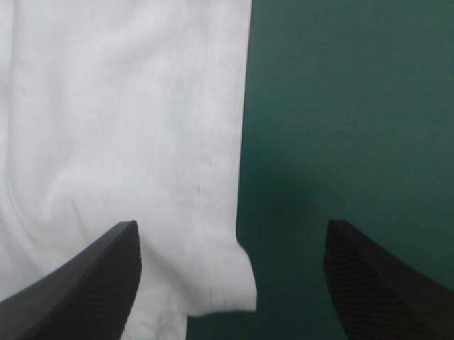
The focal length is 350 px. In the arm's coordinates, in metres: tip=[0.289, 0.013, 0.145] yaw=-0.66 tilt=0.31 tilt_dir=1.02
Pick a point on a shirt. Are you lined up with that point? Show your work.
Shirt: at (127, 142)
Going straight down, the gripper lands at: (232, 206)
Error right in the picture ≈ -0.056 m
Error up in the picture ≈ 0.033 m
Picture right, in the arm's axes = (cos(yaw), sin(yaw)) = (cos(-0.66), sin(-0.66)) = (0.790, -0.613)
Picture up, in the arm's axes = (-sin(yaw), cos(yaw)) = (0.613, 0.790)
Move = error right · picture right + error up · picture up = -0.056 · (0.790, -0.613) + 0.033 · (0.613, 0.790) = (-0.024, 0.060) m
New position = tip + move = (0.289, 0.013) + (-0.024, 0.060) = (0.265, 0.073) m
Distance to move = √((-0.024)² + 0.060²) = 0.065 m
Lined up (within 0.02 m)? 0.065 ≥ 0.02, so no
